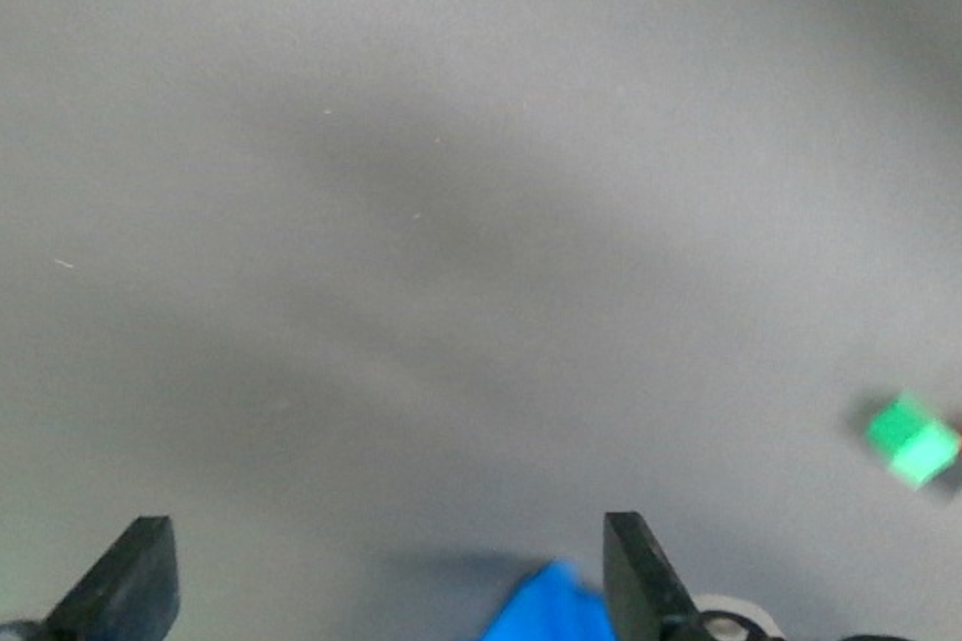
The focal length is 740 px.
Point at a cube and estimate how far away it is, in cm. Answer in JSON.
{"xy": [917, 447], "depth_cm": 50.8}
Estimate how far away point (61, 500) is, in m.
0.516
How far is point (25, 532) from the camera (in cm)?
52.6
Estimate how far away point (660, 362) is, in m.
0.495
